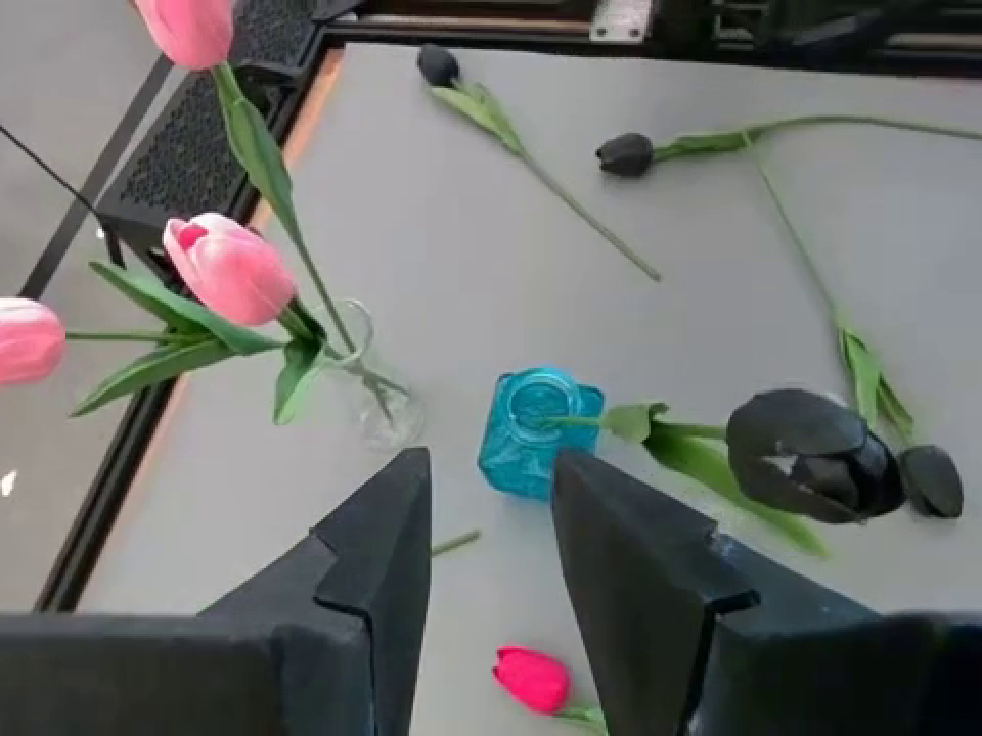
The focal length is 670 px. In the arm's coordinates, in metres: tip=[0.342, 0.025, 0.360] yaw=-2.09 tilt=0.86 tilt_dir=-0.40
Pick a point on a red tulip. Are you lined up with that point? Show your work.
Red tulip: at (532, 675)
Where the gripper would land if lowered vertically: (525, 672)
Offset right in the image ≈ 0.004 m
Offset up in the image ≈ -0.001 m
Image right, in the arm's axes = (cos(yaw), sin(yaw)) = (cos(-2.09), sin(-2.09)) = (-0.496, -0.868)
Image up, in the arm's axes = (-sin(yaw), cos(yaw)) = (0.868, -0.496)
Move = offset right · image right + offset up · image up = 0.004 · (-0.496, -0.868) + (-0.001) · (0.868, -0.496) = (-0.003, -0.003) m
Target = tip + move = (0.342, 0.025) + (-0.003, -0.003) = (0.339, 0.022) m
Length of the move = √((-0.003)² + (-0.003)²) = 0.004 m
Lined up (within 0.02 m)? 0.004 < 0.02, so yes
